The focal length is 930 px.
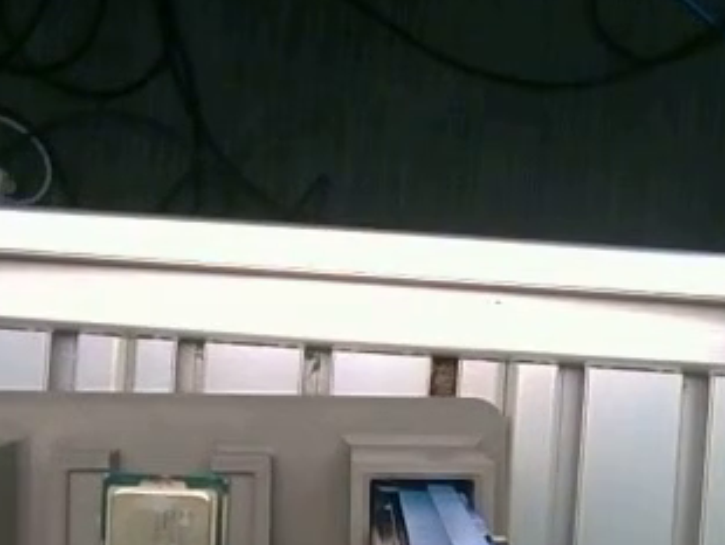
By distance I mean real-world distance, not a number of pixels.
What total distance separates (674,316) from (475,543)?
14.2 cm

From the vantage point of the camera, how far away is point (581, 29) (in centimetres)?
113.5

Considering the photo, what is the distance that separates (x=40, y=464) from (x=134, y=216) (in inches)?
3.18

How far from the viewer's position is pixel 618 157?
1.129 meters

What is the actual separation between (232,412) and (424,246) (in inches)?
3.08

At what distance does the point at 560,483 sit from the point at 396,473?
0.218 ft

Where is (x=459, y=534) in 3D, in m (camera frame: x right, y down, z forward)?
(0.020, 0.054, 0.186)

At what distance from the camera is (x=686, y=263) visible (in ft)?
0.953

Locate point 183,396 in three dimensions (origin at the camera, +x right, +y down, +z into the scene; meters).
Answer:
(-0.054, 0.038, 0.281)

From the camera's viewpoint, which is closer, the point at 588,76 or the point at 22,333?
the point at 22,333

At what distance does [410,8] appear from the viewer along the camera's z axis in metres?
1.135

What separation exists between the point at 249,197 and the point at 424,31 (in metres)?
0.291

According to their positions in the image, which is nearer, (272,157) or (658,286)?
(658,286)

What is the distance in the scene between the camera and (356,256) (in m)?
0.291

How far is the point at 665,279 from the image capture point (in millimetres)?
290

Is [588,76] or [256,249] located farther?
[588,76]

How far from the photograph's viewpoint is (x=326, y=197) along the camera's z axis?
112.5cm

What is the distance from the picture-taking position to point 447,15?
3.723ft

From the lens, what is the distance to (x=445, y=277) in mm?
290

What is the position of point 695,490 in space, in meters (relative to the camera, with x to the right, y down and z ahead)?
(0.105, 0.069, 0.287)

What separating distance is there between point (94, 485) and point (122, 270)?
0.067 metres
